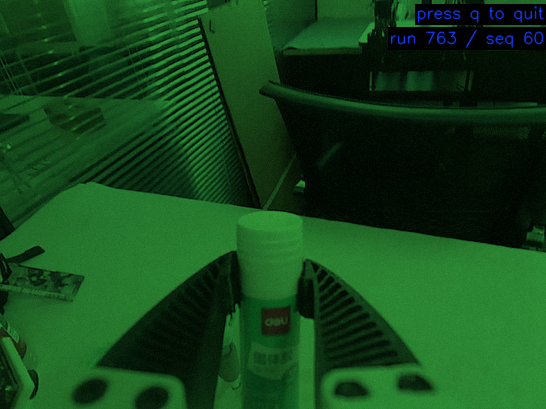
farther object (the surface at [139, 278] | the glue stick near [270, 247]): the surface at [139, 278]
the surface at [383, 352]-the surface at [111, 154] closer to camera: the surface at [383, 352]
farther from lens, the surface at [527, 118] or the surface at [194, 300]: the surface at [527, 118]
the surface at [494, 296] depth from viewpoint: 18.7 inches
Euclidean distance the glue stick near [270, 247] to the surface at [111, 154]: 36.4 inches
